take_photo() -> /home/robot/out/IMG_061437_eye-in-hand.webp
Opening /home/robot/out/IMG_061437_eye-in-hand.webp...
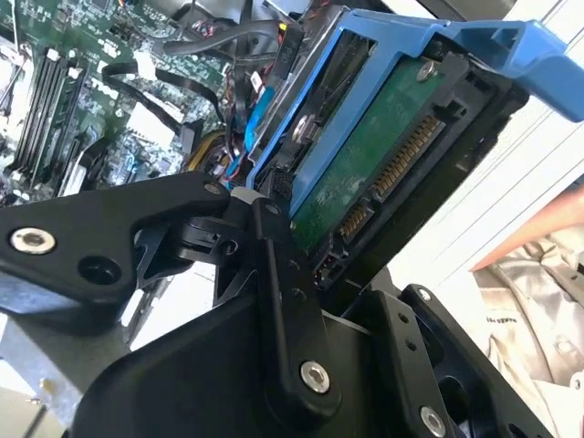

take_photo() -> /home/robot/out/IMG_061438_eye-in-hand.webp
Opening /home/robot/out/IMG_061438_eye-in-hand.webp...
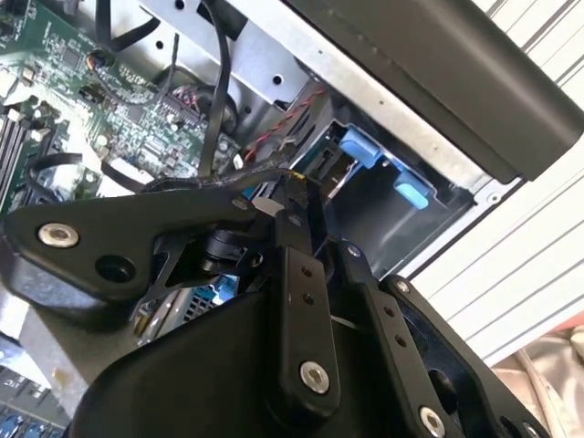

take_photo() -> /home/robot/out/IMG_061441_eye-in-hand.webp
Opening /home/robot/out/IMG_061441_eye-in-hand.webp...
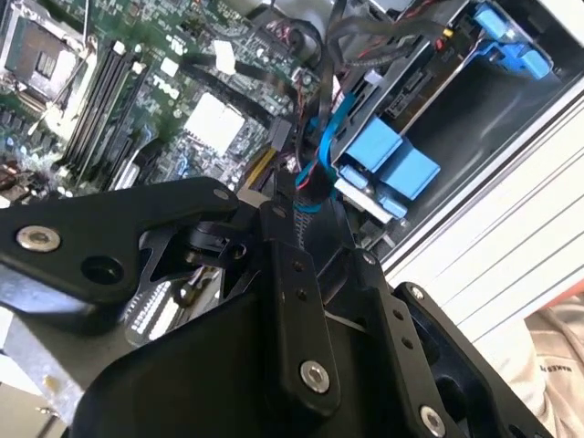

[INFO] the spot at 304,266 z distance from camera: 9.2 centimeters.
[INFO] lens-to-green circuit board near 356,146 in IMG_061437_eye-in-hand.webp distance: 11.9 centimeters.
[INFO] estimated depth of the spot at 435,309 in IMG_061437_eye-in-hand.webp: 11.3 centimeters.
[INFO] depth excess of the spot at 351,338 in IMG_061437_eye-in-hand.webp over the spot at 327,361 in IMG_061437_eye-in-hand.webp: 2.1 centimeters.
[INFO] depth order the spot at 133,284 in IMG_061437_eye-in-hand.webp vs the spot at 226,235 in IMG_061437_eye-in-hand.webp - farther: The spot at 226,235 in IMG_061437_eye-in-hand.webp.
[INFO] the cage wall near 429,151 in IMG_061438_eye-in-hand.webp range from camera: 13.7 centimeters.
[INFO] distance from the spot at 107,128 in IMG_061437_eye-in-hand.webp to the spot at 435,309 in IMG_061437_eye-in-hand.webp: 37.1 centimeters.
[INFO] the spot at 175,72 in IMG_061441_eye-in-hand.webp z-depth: 32.8 centimeters.
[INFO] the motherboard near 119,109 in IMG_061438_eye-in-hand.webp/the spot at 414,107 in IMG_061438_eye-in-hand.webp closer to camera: The spot at 414,107 in IMG_061438_eye-in-hand.webp.
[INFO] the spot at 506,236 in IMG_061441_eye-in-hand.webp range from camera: 40.5 centimeters.
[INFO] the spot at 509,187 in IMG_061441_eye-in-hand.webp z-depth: 38.1 centimeters.
